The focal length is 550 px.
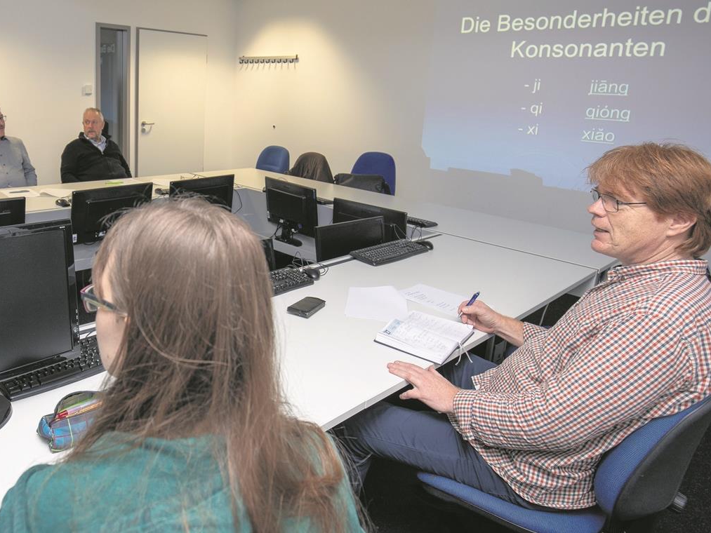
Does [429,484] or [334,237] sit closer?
[429,484]

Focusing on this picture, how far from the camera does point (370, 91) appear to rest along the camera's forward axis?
602 centimetres

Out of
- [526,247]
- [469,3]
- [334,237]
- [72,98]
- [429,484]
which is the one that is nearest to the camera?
[429,484]

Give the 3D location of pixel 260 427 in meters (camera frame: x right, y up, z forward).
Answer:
(-0.11, -0.18, 0.62)

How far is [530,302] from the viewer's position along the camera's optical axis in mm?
2192

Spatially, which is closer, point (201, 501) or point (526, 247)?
point (201, 501)

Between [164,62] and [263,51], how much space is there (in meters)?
1.23

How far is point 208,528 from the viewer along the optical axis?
56cm

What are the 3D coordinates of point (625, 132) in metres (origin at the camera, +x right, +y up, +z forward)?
(2.15, 1.07, 4.38)

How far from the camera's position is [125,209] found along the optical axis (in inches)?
28.9

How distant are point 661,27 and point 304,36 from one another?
387 cm

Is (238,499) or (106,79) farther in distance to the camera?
(106,79)

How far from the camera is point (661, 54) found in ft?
13.5

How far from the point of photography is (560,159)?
476 centimetres

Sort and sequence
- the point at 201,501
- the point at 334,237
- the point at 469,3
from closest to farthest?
the point at 201,501 → the point at 334,237 → the point at 469,3

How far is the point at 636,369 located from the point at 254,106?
22.4 ft

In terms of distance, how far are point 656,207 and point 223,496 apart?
1.23 metres

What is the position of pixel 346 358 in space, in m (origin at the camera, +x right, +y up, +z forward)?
(-0.03, -0.27, 1.60)

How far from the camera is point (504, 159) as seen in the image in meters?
5.13

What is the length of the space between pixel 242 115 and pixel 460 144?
3.42 metres

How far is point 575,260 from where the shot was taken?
2.87 metres

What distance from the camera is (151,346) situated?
2.01 ft

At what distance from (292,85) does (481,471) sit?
6.13 meters
